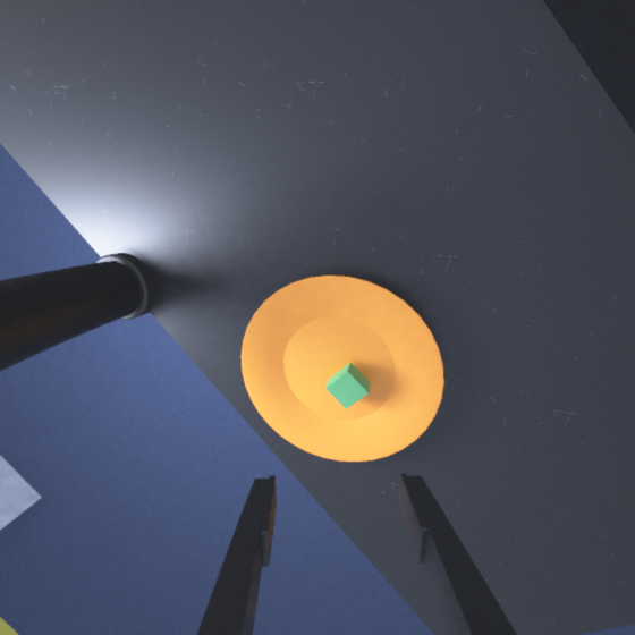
The approach-axis offset between the TCP and the spot at (536,35) is 20.8cm.
The move that takes the tool tip to the spot at (498,96), in its own frame, is 15.6cm right, 21.3cm up and 21.6cm forward.
The gap from the gripper tips to the plate @ (330,340) is around 26.6cm.
Laterally, the block @ (348,386) lies away from the gripper tips by 3.4cm right.
